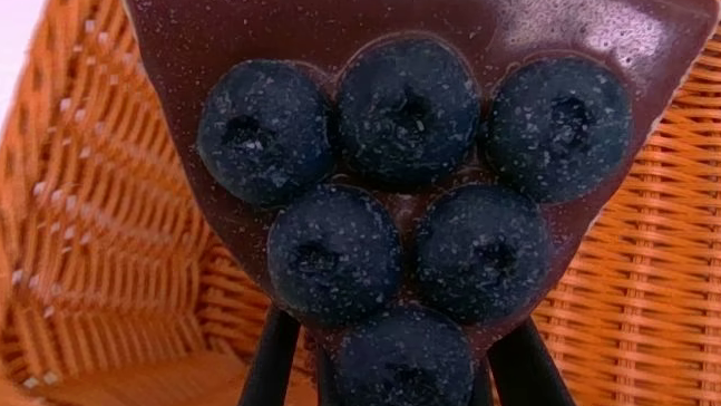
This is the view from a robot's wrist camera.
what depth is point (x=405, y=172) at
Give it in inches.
~3.1 inches
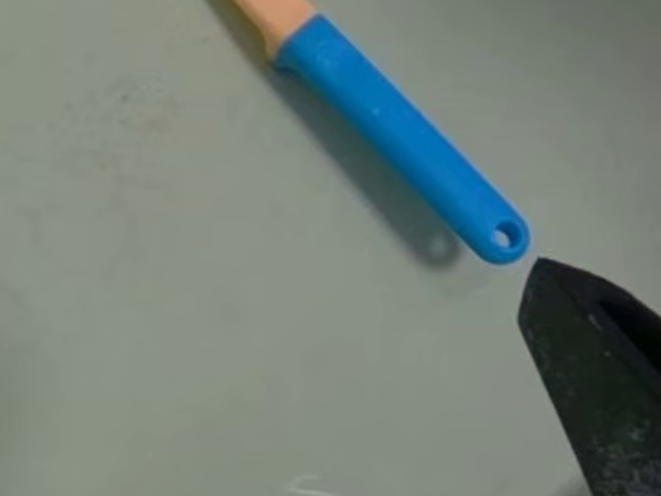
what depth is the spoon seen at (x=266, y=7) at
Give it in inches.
~10.4 inches
